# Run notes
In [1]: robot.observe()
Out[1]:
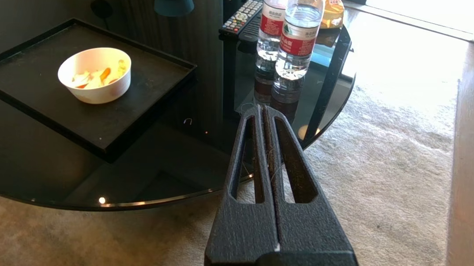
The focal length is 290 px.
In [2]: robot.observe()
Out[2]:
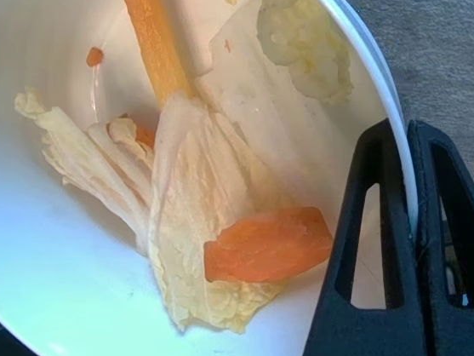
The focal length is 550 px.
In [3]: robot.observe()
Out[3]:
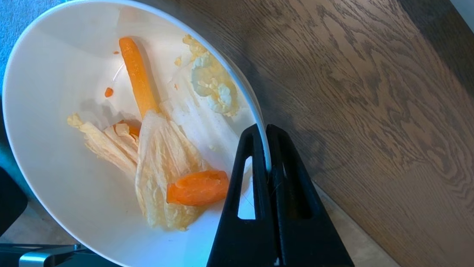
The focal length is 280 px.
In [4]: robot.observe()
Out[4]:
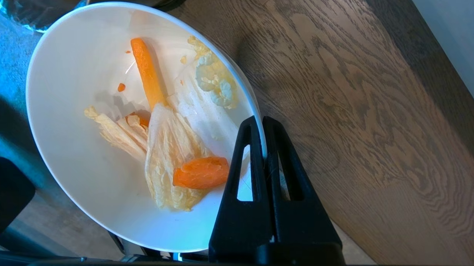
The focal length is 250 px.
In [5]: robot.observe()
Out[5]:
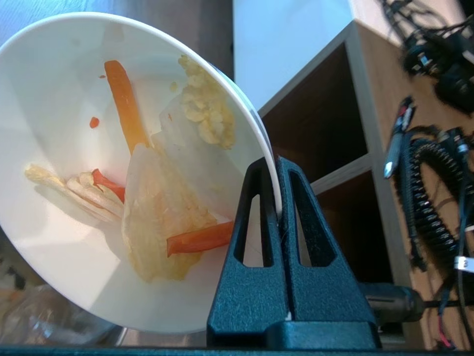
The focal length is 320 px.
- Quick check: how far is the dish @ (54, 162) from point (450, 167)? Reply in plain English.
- The actual distance between the dish @ (54, 162) and point (450, 167) is close to 0.371 m.
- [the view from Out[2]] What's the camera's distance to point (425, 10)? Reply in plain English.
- From where the picture was taken, point (425, 10) is about 0.666 m away.
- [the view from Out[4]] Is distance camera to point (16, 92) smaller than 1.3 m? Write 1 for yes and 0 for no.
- 1
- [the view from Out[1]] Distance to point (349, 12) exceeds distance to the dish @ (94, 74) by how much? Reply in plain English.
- Point (349, 12) is more remote from the camera than the dish @ (94, 74) by 1.137 m.
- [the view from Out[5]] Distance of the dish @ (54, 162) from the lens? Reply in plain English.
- Judging by eye, the dish @ (54, 162) is 0.154 m from the camera.
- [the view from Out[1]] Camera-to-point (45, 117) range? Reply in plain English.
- Along the camera's viewing axis, point (45, 117) is 0.470 m out.
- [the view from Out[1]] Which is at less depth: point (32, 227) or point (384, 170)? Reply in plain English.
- Of point (32, 227) and point (384, 170), the lower depth value goes to point (32, 227).
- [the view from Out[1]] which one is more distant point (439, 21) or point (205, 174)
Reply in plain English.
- Looking at point (439, 21) and point (205, 174), the one further back is point (439, 21).
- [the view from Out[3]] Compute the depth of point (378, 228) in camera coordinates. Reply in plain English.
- Point (378, 228) lies at roughly 0.856 m from the camera.
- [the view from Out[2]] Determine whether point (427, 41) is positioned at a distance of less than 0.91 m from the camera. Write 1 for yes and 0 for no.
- 1
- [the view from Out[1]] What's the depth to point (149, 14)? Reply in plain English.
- Relative to the camera, point (149, 14) sits at a depth of 0.718 m.
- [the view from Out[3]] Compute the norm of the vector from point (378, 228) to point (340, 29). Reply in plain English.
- The distance separating point (378, 228) and point (340, 29) is roughly 0.628 m.
